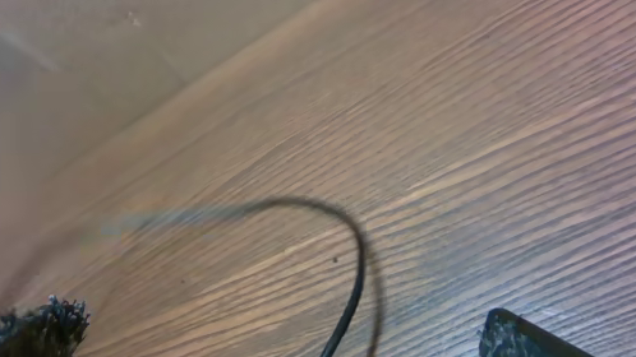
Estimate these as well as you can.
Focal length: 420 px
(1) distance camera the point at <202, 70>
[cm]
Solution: Around 58.8cm
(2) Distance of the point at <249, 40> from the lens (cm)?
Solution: Around 57.3cm
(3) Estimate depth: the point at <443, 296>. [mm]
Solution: Around 225mm
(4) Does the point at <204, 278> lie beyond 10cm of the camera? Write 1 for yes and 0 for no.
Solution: 1
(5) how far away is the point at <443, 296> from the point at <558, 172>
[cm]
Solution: Around 9.4cm
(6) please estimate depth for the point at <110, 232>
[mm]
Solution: Around 434mm
